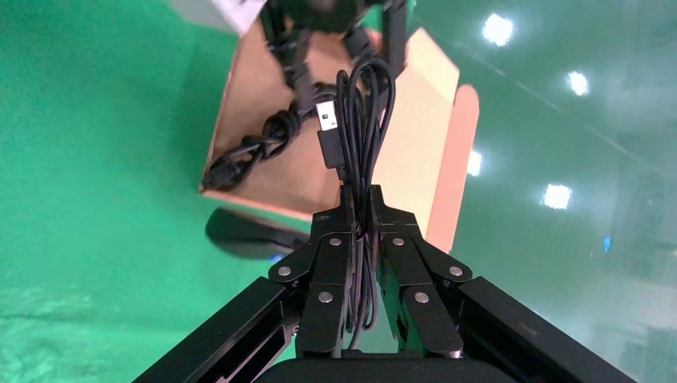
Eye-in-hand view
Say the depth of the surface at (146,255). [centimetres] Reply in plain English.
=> 36.3 cm, roughly.
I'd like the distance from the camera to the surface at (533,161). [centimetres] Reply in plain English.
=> 66.7 cm.
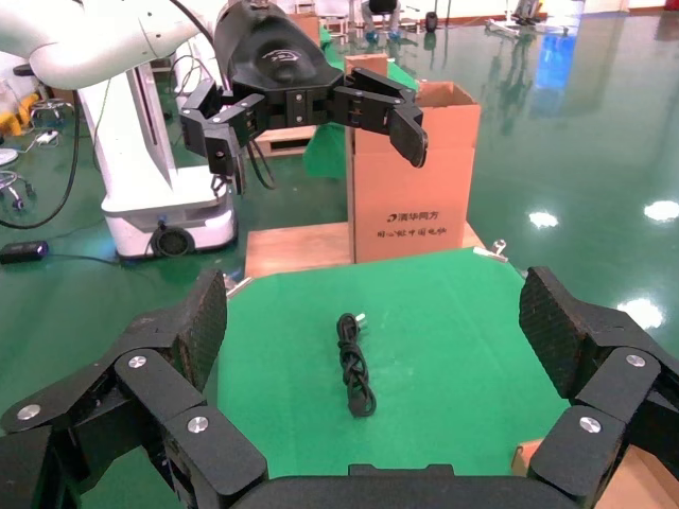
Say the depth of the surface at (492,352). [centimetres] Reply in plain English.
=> 75.2 cm, roughly.
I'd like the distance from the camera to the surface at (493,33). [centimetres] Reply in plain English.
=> 543.0 cm.
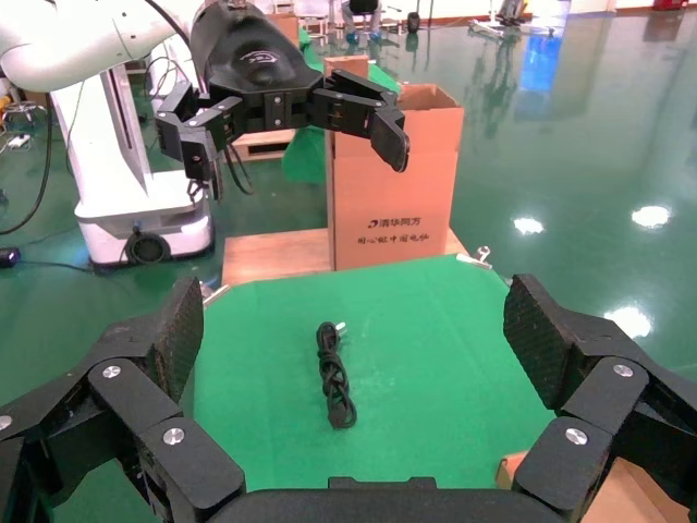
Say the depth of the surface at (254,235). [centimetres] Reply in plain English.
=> 244.3 cm, roughly.
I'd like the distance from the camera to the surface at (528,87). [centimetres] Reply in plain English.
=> 415.1 cm.
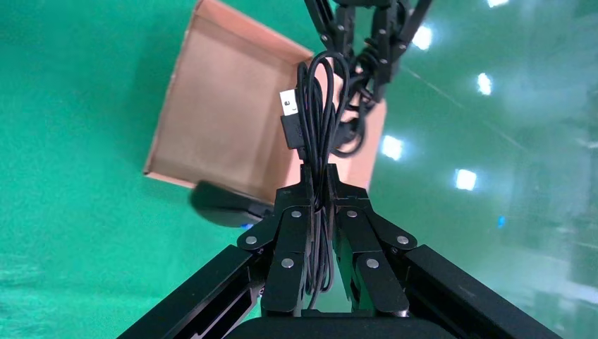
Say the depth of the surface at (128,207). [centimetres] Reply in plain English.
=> 39.1 cm, roughly.
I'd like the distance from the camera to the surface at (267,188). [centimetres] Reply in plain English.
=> 47.8 cm.
